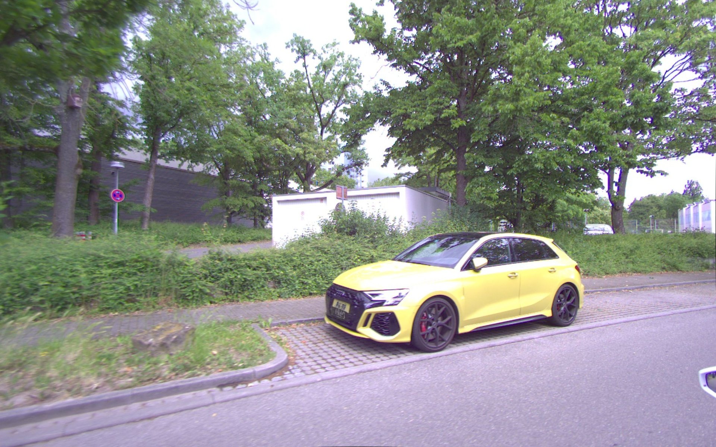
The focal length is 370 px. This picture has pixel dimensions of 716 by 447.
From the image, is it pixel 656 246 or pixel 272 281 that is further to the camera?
pixel 656 246

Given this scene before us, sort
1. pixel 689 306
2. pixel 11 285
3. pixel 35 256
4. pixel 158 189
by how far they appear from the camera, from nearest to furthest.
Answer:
pixel 11 285 → pixel 35 256 → pixel 689 306 → pixel 158 189

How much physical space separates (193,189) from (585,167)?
97.9ft

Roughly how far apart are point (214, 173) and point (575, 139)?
87.4 feet

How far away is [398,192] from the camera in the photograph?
14.4m

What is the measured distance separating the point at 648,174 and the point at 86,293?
1734 centimetres

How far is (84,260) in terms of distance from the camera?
21.2 feet

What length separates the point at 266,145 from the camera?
86.6 feet

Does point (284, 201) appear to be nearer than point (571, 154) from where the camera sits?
No

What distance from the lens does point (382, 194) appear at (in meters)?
14.9

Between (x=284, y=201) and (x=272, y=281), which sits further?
(x=284, y=201)

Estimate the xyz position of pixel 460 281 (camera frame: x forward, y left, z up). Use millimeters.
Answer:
(4612, -1253, -667)

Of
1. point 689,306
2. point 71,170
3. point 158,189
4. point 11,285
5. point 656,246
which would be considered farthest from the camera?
point 158,189

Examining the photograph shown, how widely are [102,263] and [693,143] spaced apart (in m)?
21.6

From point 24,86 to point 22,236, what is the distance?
6.08m

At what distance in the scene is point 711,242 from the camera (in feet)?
48.5

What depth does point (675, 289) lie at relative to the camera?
906 cm

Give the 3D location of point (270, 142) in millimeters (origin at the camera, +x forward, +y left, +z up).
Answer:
(25415, 6236, 5589)

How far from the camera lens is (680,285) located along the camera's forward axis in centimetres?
963

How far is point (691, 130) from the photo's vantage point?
58.3ft

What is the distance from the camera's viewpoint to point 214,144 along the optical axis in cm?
2028

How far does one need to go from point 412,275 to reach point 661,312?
17.4 feet

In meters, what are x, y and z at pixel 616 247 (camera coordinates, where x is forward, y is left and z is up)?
(13.65, -9.50, -0.76)
